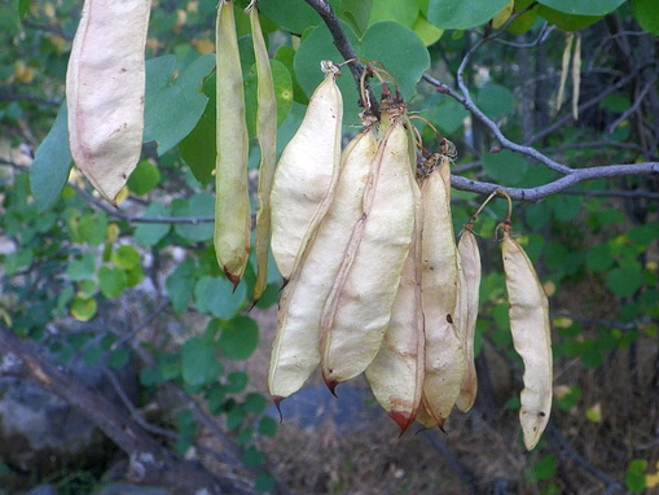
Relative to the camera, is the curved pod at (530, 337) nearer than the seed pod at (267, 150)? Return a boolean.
false

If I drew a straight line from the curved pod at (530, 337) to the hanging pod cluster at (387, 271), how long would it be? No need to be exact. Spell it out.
seventy-four millimetres

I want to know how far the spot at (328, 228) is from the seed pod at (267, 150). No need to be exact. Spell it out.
twenty-eight millimetres

